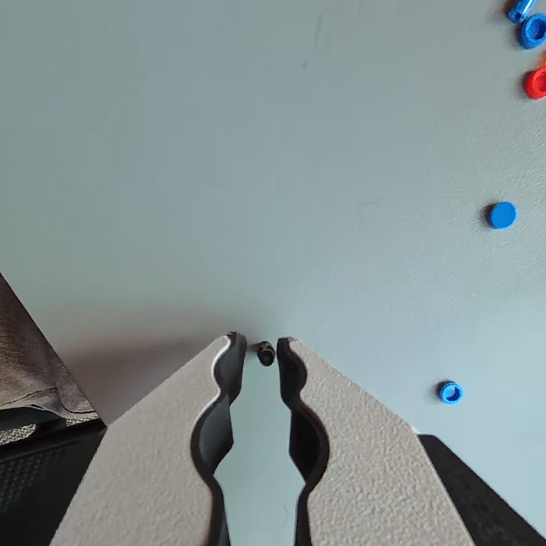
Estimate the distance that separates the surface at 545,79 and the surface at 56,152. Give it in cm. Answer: 14.6 centimetres
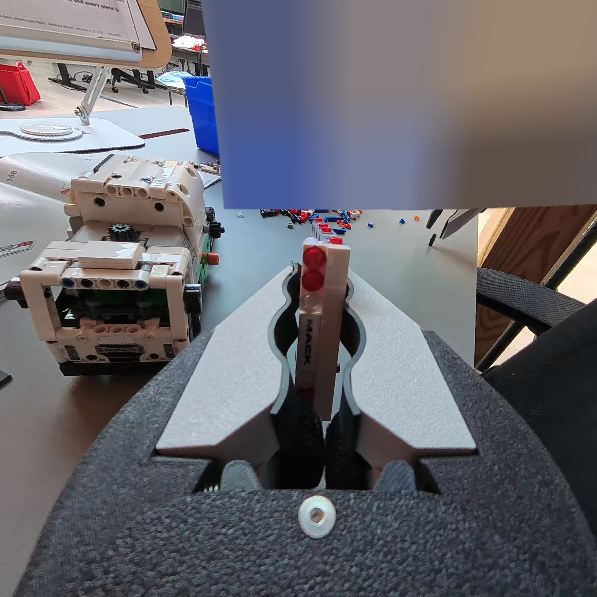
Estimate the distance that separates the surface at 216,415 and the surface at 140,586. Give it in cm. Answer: 3.1 centimetres
